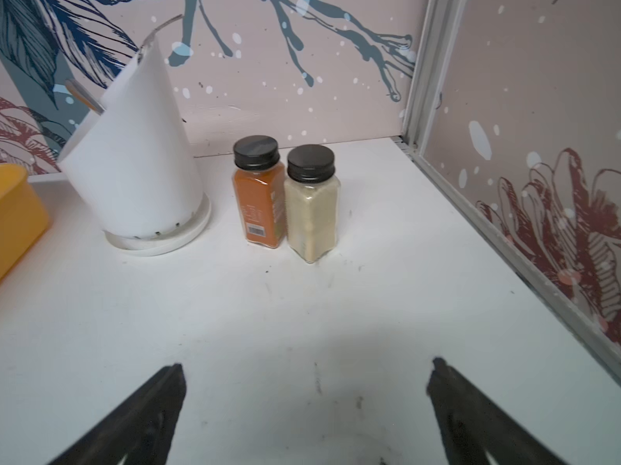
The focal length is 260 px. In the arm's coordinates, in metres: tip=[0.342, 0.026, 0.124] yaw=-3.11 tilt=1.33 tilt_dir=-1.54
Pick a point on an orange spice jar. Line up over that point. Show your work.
Orange spice jar: at (259, 195)
Spot straight below the gripper: (304, 458)
Gap right in the image ≈ -0.044 m
Gap up in the image ≈ 0.176 m
Image right, in the arm's axes = (cos(yaw), sin(yaw)) = (cos(-3.11), sin(-3.11)) = (-1.000, -0.032)
Image up, in the arm's axes = (-sin(yaw), cos(yaw)) = (0.032, -1.000)
Move = gap right × image right + gap up × image up = -0.044 × (-1.000, -0.032) + 0.176 × (0.032, -1.000) = (0.050, -0.175) m
Goal = tip + move = (0.342, 0.026) + (0.050, -0.175) = (0.392, -0.149) m
Length of the move = √(0.050² + (-0.175)²) = 0.182 m
Already lined up (within 0.02 m)? 0.182 ≥ 0.02, so no
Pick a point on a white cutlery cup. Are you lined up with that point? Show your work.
White cutlery cup: at (139, 171)
Spot straight below the gripper: (304, 458)
Gap right in the image ≈ -0.156 m
Gap up in the image ≈ 0.182 m
Image right, in the arm's axes = (cos(yaw), sin(yaw)) = (cos(-3.11), sin(-3.11)) = (-1.000, -0.032)
Image up, in the arm's axes = (-sin(yaw), cos(yaw)) = (0.032, -1.000)
Move = gap right × image right + gap up × image up = -0.156 × (-1.000, -0.032) + 0.182 × (0.032, -1.000) = (0.162, -0.177) m
Goal = tip + move = (0.342, 0.026) + (0.162, -0.177) = (0.504, -0.151) m
Length of the move = √(0.162² + (-0.177)²) = 0.240 m
Lined up (within 0.02 m)? 0.240 ≥ 0.02, so no
